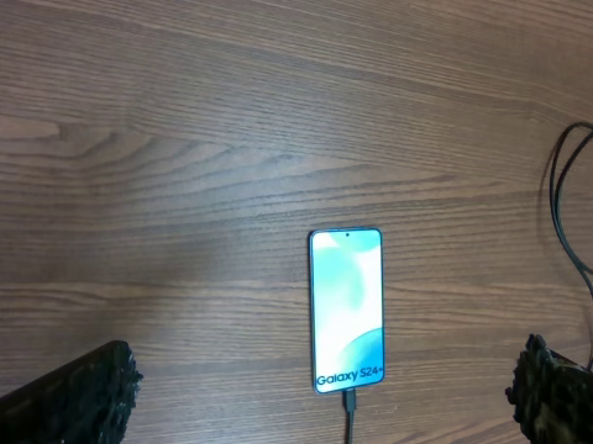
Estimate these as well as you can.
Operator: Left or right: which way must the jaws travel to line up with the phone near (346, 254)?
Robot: right
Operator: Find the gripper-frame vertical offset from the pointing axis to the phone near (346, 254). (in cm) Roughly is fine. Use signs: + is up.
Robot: -13
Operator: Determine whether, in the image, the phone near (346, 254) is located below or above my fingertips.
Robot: above
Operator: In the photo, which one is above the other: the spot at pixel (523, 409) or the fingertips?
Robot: the fingertips
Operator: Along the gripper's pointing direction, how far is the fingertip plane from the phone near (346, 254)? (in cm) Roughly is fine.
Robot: 27
